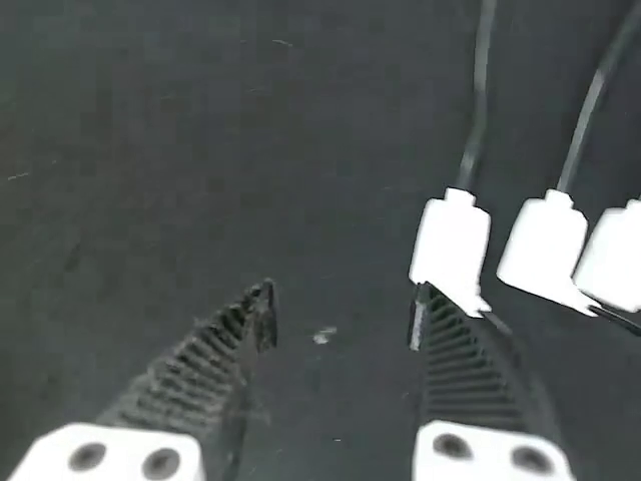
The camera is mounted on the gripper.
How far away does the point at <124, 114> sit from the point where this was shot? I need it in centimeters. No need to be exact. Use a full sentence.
The distance from the camera to the point at <124, 114> is 25 centimeters.
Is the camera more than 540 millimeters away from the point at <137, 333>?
nope
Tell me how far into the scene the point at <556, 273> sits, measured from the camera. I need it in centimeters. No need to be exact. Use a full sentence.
Along the camera's viewing axis, the point at <556, 273> is 27 centimeters out.
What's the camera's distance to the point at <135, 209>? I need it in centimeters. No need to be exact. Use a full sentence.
The z-distance from the camera to the point at <135, 209> is 26 centimeters.
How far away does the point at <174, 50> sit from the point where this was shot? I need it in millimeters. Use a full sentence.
In camera coordinates, the point at <174, 50> has a depth of 249 millimeters.
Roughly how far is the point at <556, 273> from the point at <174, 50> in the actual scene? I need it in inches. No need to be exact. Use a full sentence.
A string stretched from the point at <556, 273> to the point at <174, 50> would measure 10 inches.
